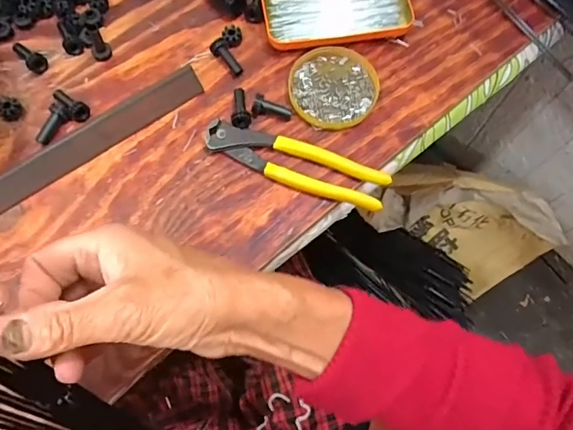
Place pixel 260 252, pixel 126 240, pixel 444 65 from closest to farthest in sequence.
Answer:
pixel 126 240 → pixel 260 252 → pixel 444 65

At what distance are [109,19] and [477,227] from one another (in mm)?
968

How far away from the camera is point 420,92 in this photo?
18.12 inches

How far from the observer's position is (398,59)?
477 millimetres

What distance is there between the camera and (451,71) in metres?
0.475

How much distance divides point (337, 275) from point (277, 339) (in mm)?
924

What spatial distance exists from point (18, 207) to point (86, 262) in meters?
0.214

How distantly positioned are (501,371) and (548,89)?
81.7 cm

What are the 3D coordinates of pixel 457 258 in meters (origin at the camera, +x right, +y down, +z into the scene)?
(0.428, 0.108, 1.200)

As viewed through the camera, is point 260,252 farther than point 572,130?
No

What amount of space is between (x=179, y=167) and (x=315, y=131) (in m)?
0.128

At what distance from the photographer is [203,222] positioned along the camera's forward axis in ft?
1.350

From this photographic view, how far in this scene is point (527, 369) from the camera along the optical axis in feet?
0.905

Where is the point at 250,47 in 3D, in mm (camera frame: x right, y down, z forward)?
(-36, -166, 478)

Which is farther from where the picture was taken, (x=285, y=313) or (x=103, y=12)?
(x=103, y=12)

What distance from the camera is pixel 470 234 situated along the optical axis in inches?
46.30

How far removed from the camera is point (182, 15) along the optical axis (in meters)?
0.490

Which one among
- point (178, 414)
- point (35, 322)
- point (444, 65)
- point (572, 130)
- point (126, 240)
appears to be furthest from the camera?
point (572, 130)

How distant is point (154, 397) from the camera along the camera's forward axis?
0.572m

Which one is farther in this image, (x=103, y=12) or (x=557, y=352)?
(x=557, y=352)

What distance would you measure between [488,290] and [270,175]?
0.937 m

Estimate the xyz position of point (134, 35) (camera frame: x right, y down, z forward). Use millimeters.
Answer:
(-151, -179, 478)

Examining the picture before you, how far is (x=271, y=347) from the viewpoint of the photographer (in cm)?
25.9
